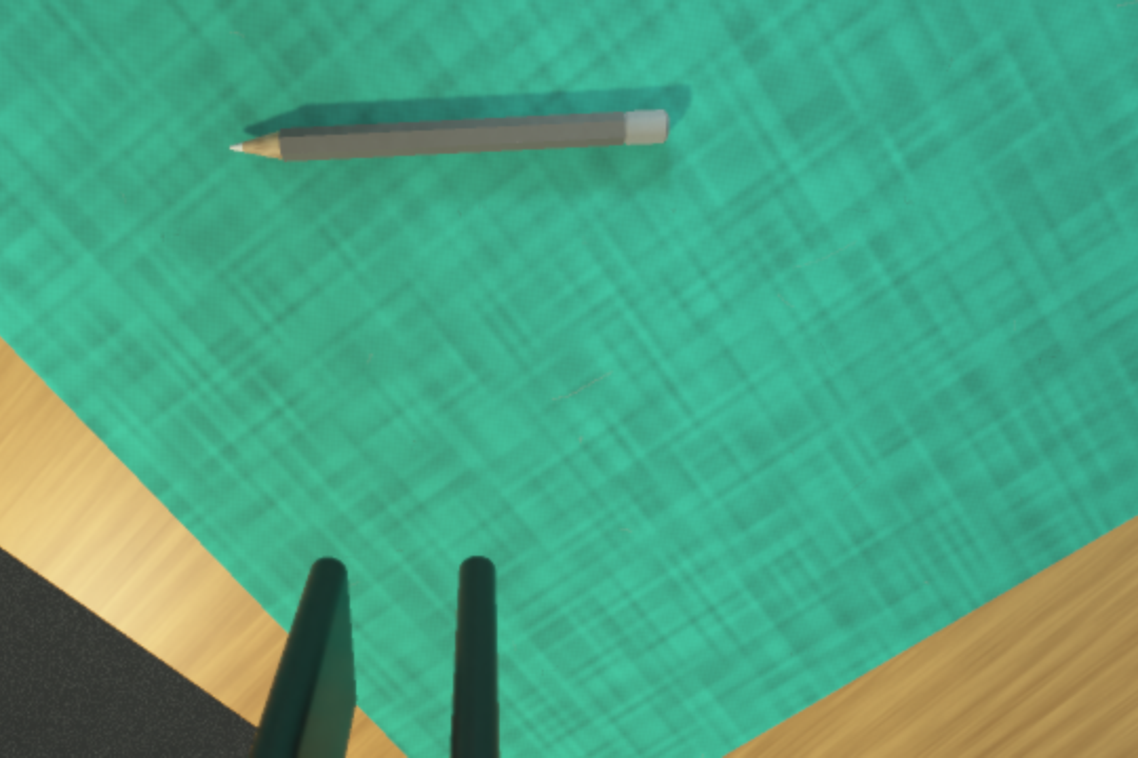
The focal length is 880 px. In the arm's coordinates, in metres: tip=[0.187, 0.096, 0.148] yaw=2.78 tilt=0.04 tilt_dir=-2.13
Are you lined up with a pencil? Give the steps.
Pencil: at (462, 135)
Where the gripper would land: (448, 314)
Gap right in the image ≈ 0.004 m
Gap up in the image ≈ 0.051 m
Image right, in the arm's axes = (cos(yaw), sin(yaw)) = (cos(2.78), sin(2.78)) = (-0.935, 0.354)
Image up, in the arm's axes = (-sin(yaw), cos(yaw)) = (-0.354, -0.935)
Move = gap right × image right + gap up × image up = 0.004 × (-0.935, 0.354) + 0.051 × (-0.354, -0.935) = (-0.022, -0.046) m
New position = tip + move = (0.187, 0.096) + (-0.022, -0.046) = (0.165, 0.050) m
Length of the move = √((-0.022)² + (-0.046)²) = 0.051 m
Lined up (within 0.02 m)? 0.051 ≥ 0.02, so no
